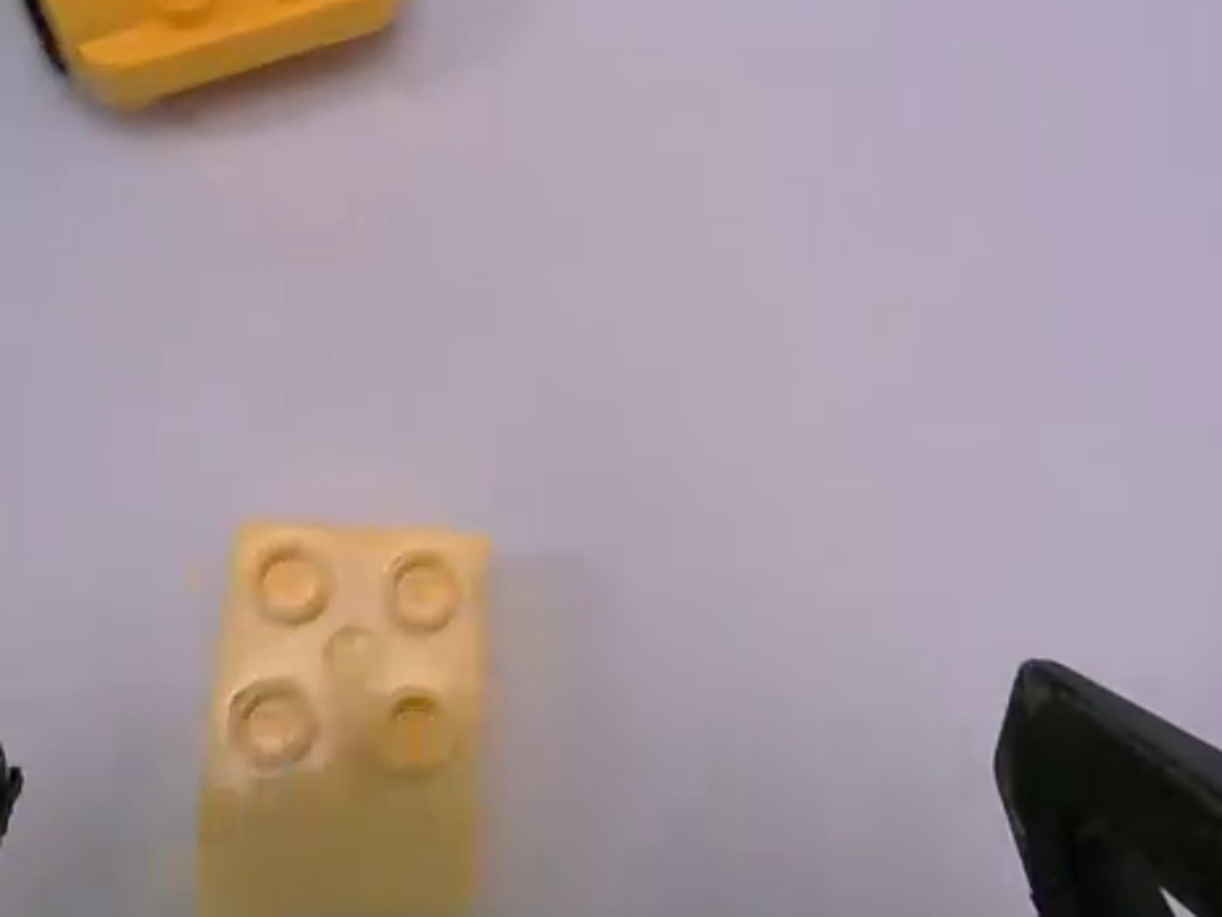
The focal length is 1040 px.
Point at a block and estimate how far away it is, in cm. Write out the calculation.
Pixel: (343, 720)
Opposite edges: (207, 724), (481, 735)
Size in pixels = √((481 - 207)² + (735 - 724)²) = 274 px
Actual size ≈ 3.1 cm
Distance from the camera = focal length · actual size / size in pixels = 1040 · 3.1 / 274 = 11.8 cm
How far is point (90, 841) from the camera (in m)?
0.130
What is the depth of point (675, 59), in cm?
18.8
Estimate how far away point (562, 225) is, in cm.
17.1
